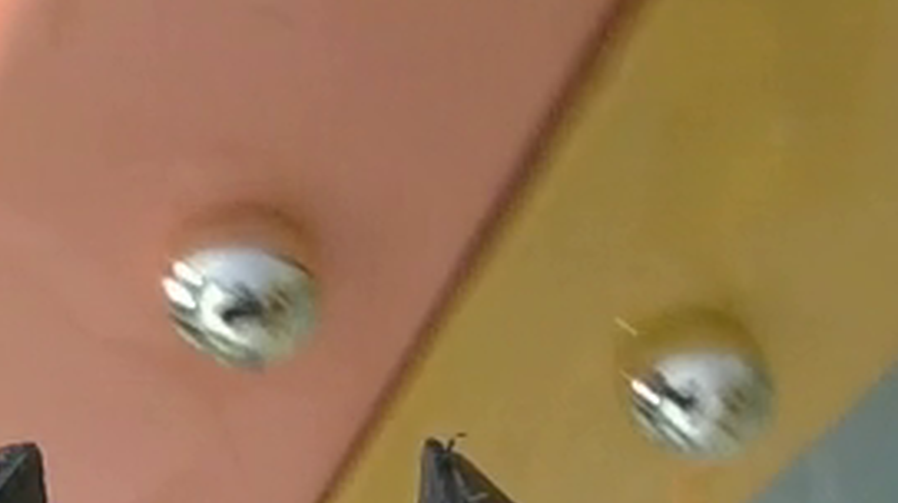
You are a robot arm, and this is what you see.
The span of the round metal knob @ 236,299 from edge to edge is 0.021 metres.
